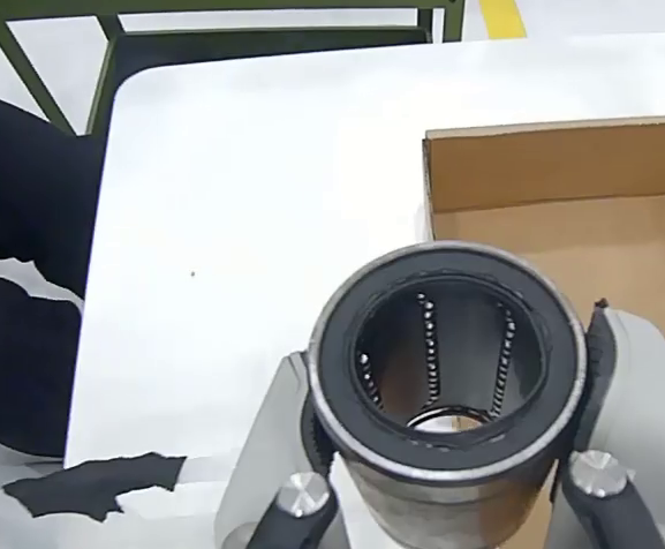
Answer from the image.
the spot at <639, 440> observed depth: 3 inches.
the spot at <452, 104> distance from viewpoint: 17 inches.
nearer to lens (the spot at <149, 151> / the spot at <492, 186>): The spot at <492, 186>.
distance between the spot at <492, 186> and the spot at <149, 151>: 10 inches.
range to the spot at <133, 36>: 50 inches.
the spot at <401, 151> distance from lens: 17 inches.
